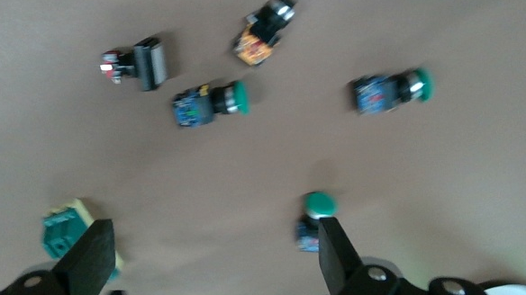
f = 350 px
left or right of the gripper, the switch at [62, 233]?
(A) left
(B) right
(A) left

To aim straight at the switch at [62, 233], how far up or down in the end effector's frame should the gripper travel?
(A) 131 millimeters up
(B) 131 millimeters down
(B) 131 millimeters down

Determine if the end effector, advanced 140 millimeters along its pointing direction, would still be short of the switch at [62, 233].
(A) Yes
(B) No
(A) Yes

